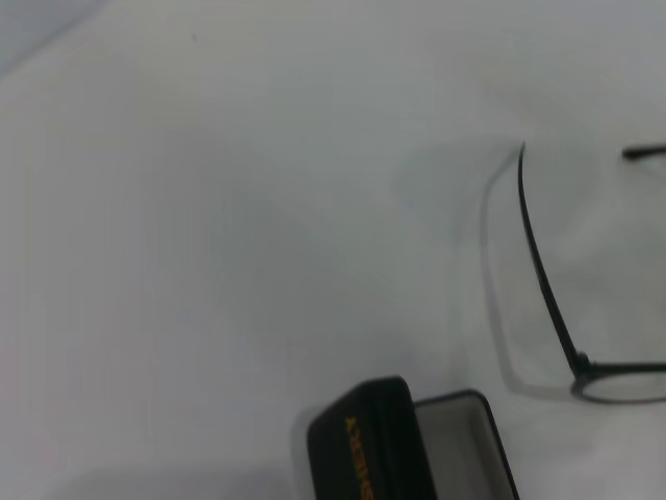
Question: From the camera, how far is pixel (x=637, y=295) in inches?
Answer: 12.2 inches

Question: Checking: how far is pixel (x=543, y=120) from my camera right now in inches?
Answer: 14.0 inches

Question: Answer this for the image: pixel (x=276, y=56) closer to the camera than pixel (x=522, y=466)? Return a boolean.
Answer: false

